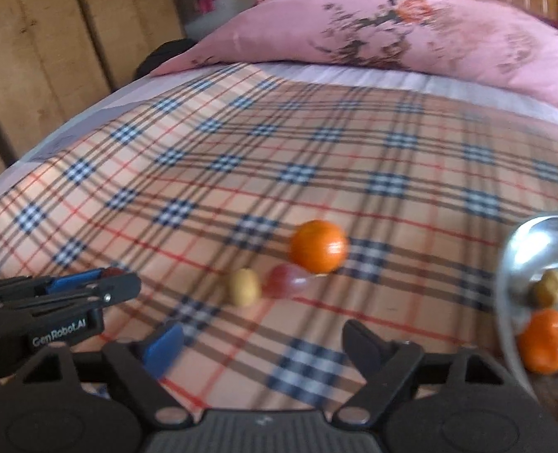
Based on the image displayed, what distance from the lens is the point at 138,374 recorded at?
65 mm

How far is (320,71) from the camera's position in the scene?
26.99 inches

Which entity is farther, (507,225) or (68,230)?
(68,230)

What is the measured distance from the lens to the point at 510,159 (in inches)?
11.51

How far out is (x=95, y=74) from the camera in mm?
1487

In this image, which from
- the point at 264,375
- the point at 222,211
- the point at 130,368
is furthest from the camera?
the point at 222,211

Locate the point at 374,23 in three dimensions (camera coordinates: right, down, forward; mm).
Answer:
(229, -486, 595)

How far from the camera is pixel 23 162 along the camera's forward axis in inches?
26.39

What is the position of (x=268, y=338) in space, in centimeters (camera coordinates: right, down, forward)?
(-0.6, 7.4, 19.7)

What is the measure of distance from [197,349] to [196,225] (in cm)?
13.7

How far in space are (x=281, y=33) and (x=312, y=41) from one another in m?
0.087

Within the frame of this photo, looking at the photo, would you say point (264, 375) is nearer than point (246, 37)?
Yes

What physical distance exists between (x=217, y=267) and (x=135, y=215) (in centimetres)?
14.5

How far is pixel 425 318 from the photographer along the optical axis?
0.185 meters

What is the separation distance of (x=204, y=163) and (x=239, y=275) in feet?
0.744

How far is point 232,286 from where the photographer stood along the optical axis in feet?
0.693

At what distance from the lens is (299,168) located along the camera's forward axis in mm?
349

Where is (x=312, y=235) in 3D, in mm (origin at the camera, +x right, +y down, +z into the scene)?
(24, 6, 222)

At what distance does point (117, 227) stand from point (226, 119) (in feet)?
0.898

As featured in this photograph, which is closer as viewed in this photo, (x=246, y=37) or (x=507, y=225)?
(x=507, y=225)

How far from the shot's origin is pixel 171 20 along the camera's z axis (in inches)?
72.81

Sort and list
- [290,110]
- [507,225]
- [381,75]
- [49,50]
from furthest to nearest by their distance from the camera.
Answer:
[49,50] > [381,75] > [290,110] > [507,225]

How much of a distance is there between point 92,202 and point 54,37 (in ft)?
5.412
